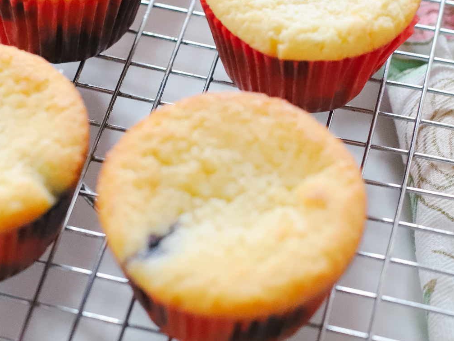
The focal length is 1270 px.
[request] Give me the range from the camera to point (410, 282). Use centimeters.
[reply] 38.5 cm
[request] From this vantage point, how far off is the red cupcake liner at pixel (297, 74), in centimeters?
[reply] 38.9 cm
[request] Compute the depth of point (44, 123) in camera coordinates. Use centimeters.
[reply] 36.2 cm
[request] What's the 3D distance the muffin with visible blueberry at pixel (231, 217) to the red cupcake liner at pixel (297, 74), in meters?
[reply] 0.063 m
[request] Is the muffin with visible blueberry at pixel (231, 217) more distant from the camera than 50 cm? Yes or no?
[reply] no
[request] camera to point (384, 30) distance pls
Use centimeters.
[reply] 38.4 cm
